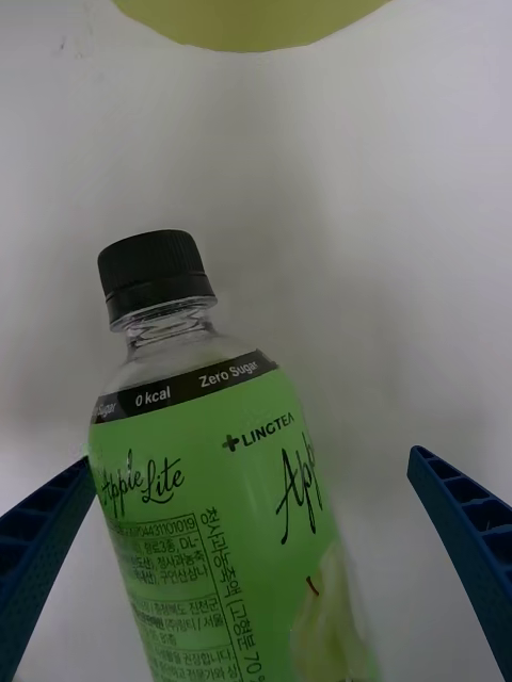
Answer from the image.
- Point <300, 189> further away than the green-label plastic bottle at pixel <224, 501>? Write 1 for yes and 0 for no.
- 1
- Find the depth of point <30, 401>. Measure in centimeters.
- Depth: 16.6 cm.
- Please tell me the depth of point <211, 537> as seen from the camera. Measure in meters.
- It's roughly 0.096 m from the lens.
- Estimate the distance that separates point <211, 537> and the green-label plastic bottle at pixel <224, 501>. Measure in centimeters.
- They're about 0.9 cm apart.
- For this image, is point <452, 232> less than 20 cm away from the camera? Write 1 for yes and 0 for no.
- 1
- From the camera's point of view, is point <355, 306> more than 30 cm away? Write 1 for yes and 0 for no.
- 0
